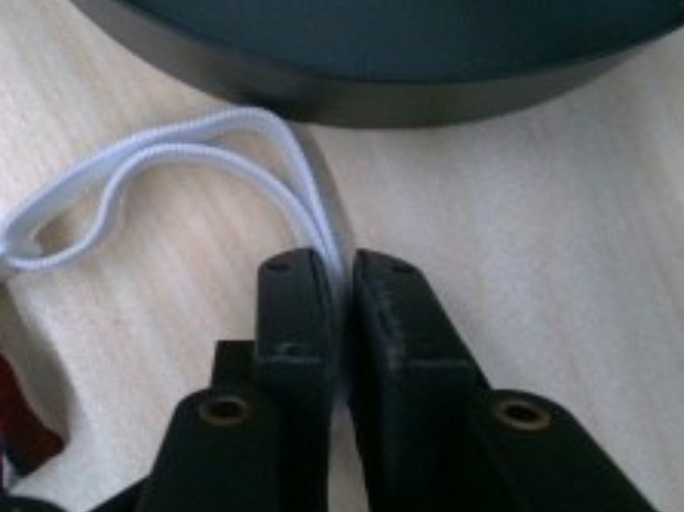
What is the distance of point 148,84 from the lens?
0.367 ft

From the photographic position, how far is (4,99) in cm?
10.8

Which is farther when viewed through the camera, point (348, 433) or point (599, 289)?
point (599, 289)

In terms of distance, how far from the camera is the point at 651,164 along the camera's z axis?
12.7 centimetres

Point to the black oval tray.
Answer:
(381, 78)

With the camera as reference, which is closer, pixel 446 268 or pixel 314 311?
pixel 314 311

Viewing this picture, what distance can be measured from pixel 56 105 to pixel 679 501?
12.9cm

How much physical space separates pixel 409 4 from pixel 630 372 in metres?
0.076

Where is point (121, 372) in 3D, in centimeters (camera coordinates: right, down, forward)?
(-3.8, 2.0, 11.1)

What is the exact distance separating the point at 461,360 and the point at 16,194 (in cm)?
7.9

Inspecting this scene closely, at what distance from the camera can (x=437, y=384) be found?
0.239 ft

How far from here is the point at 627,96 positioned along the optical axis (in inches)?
4.98

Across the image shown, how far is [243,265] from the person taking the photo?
0.114 metres

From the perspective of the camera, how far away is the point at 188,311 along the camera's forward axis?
0.113 m

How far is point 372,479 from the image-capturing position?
0.271 ft

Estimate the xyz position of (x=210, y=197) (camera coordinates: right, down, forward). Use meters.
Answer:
(-0.023, -0.010, 0.114)

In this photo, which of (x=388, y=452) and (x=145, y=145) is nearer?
(x=388, y=452)

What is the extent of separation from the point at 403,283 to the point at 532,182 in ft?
0.154

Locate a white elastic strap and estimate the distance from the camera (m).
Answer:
[176, 154], 0.108 m
